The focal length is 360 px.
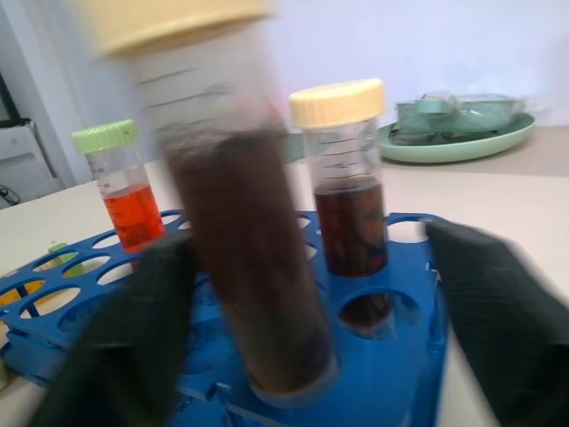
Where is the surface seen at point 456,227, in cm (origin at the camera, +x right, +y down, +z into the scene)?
(4.3, 0.3, 8.9)

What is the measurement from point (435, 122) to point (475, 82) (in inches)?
6.11

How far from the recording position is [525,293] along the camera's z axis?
0.063 metres

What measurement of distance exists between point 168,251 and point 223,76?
0.130ft

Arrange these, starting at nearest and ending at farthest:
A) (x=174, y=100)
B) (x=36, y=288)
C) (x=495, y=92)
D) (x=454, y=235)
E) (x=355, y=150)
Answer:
(x=174, y=100)
(x=454, y=235)
(x=355, y=150)
(x=36, y=288)
(x=495, y=92)

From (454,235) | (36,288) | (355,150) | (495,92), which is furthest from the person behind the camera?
(495,92)

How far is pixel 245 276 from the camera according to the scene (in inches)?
2.98

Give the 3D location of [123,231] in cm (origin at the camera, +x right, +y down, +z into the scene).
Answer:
(-9.8, 1.1, 21.5)

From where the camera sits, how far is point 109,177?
0.203 metres

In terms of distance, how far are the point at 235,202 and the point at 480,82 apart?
0.544m

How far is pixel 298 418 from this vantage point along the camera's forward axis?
0.091 m

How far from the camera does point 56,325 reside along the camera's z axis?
150mm

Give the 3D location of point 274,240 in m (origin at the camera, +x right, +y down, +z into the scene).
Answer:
(-0.002, 0.006, 0.074)

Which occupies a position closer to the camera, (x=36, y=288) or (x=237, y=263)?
(x=237, y=263)

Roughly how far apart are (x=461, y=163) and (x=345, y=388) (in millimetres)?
368

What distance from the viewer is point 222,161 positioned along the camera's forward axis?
6.5cm

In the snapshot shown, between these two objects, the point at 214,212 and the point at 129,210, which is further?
the point at 129,210

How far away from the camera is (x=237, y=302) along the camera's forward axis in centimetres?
8.0

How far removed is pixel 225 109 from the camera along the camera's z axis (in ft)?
0.207

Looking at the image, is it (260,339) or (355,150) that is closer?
(260,339)

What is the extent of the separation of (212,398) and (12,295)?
166 mm

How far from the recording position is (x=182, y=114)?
6.3 centimetres

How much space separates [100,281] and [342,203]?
0.478ft
